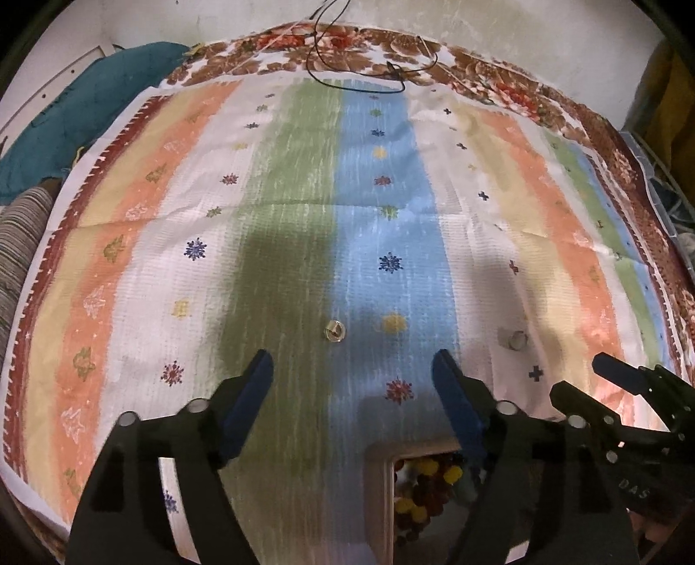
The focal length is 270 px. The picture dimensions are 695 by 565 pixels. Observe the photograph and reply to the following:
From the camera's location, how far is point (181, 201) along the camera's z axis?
0.840 ft

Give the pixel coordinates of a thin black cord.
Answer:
(350, 88)

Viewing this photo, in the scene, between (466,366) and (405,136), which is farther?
(405,136)

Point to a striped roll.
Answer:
(22, 244)

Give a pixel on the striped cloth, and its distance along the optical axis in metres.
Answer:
[304,174], 0.290 metres

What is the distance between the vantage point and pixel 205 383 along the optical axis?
0.580ft

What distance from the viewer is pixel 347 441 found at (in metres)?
0.173

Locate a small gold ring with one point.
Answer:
(333,331)

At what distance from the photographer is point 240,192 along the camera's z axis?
0.270m

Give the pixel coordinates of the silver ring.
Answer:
(516, 339)

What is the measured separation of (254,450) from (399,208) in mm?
265

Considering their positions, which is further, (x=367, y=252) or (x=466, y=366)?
(x=367, y=252)

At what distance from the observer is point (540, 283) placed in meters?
0.253

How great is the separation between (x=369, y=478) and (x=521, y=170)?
481 mm

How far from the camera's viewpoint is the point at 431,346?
0.709 feet

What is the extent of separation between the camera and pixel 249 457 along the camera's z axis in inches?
6.10

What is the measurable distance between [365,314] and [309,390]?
0.077m

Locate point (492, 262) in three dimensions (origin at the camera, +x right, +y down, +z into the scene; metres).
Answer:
(0.150, -0.026, 0.256)

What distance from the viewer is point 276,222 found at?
254 millimetres

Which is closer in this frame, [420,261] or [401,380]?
[401,380]

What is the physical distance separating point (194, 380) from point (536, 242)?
0.398 m

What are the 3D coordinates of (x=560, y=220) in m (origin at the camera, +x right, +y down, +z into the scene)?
(0.326, -0.104, 0.316)

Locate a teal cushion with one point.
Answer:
(87, 113)
